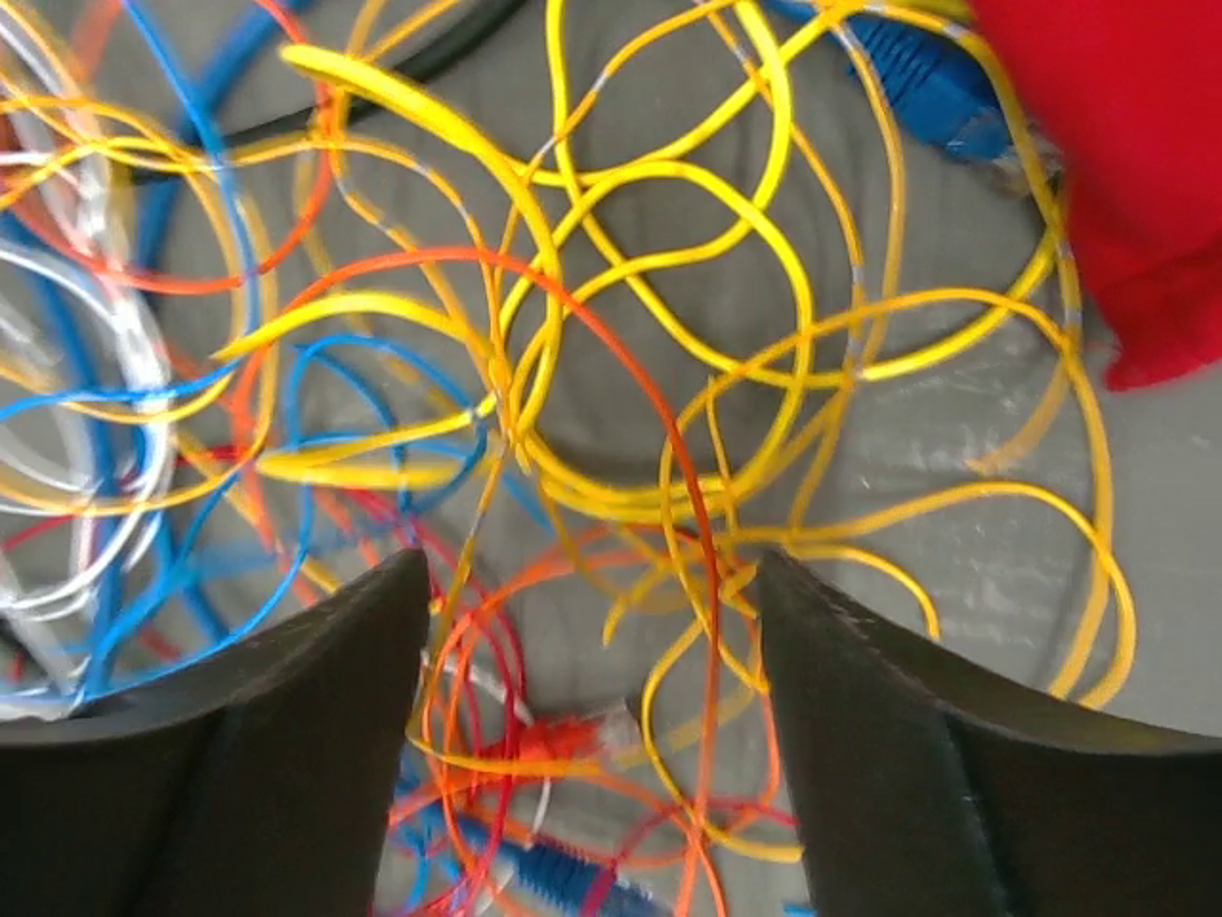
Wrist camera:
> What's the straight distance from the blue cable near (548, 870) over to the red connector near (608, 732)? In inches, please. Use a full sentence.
Measured point to point, the blue cable near (548, 870) and the red connector near (608, 732) are 1.4in apart.
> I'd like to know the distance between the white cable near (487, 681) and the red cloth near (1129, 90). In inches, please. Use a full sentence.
A straight line from the white cable near (487, 681) to the red cloth near (1129, 90) would be 7.0in long.
